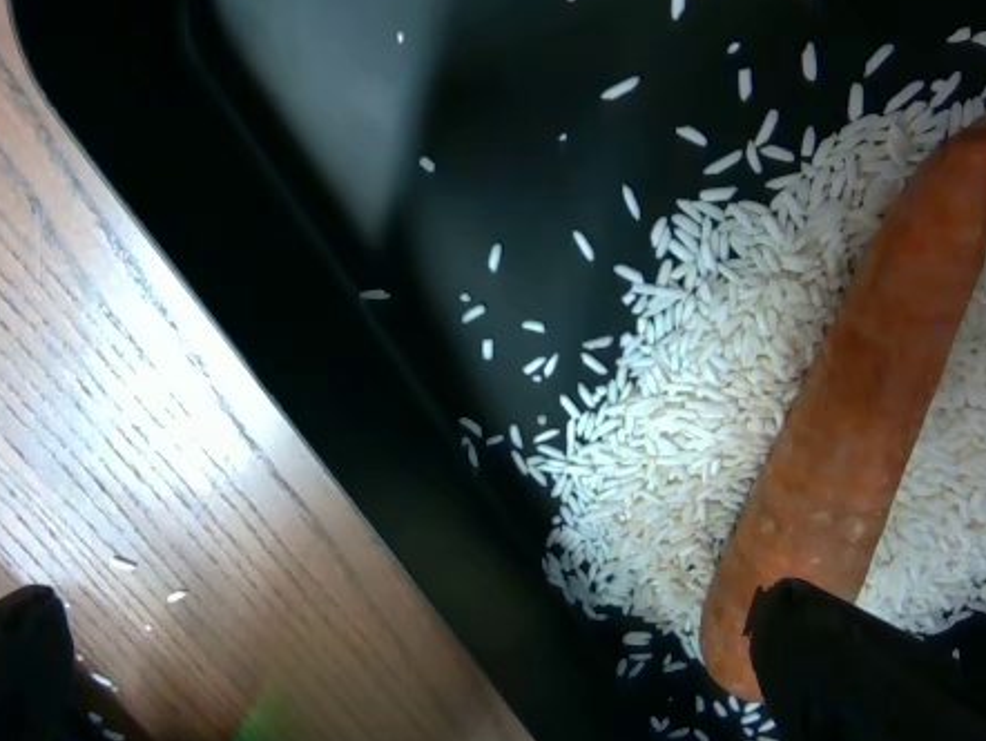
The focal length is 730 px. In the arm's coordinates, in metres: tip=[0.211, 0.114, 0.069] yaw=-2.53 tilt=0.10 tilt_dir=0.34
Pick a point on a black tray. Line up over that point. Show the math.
Black tray: pixel (282, 197)
Where the gripper would land: (435, 373)
Error right in the picture ≈ -0.033 m
Error up in the picture ≈ 0.040 m
Picture right, in the arm's axes = (cos(yaw), sin(yaw)) = (cos(-2.53), sin(-2.53)) = (-0.819, -0.574)
Picture up, in the arm's axes = (-sin(yaw), cos(yaw)) = (0.574, -0.819)
Move = error right × picture right + error up × picture up = -0.033 × (-0.819, -0.574) + 0.040 × (0.574, -0.819) = (0.050, -0.014) m
Goal = tip + move = (0.211, 0.114) + (0.050, -0.014) = (0.261, 0.100) m
Distance to move = √(0.050² + (-0.014)²) = 0.052 m
Lined up before the move (within 0.02 m)? 0.052 ≥ 0.02, so no
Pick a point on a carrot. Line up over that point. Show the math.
Carrot: pixel (824, 496)
Where the gripper would land: (435, 373)
Error right in the picture ≈ 0.080 m
Error up in the picture ≈ -0.012 m
Picture right, in the arm's axes = (cos(yaw), sin(yaw)) = (cos(-2.53), sin(-2.53)) = (-0.819, -0.574)
Picture up, in the arm's axes = (-sin(yaw), cos(yaw)) = (0.574, -0.819)
Move = error right × picture right + error up × picture up = 0.080 × (-0.819, -0.574) + (-0.012) × (0.574, -0.819) = (-0.072, -0.036) m
Goal = tip + move = (0.211, 0.114) + (-0.072, -0.036) = (0.139, 0.078) m
Distance to move = √((-0.072)² + (-0.036)²) = 0.080 m
Lined up before the move (within 0.02 m)? 0.080 ≥ 0.02, so no
